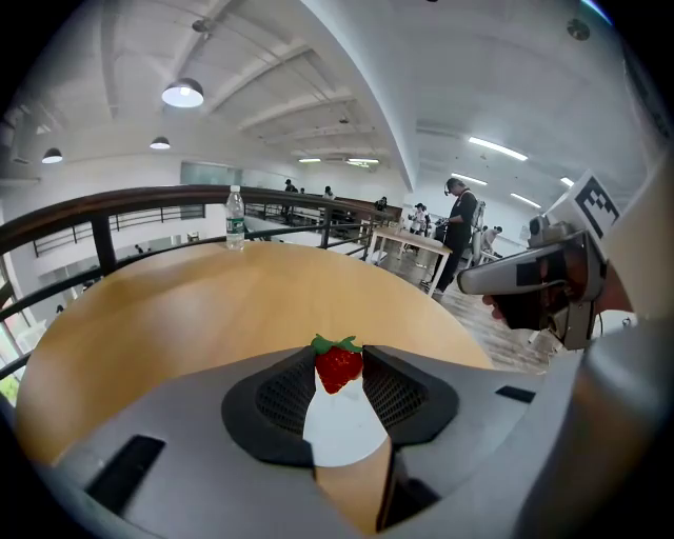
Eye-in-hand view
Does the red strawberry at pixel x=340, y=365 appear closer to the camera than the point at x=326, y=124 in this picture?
Yes
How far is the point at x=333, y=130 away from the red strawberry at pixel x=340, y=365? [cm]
582.9 cm
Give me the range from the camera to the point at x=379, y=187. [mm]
5546 mm
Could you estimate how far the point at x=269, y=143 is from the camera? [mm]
5215 mm
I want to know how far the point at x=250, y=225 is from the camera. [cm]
521.7 cm
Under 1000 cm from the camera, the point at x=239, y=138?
Yes
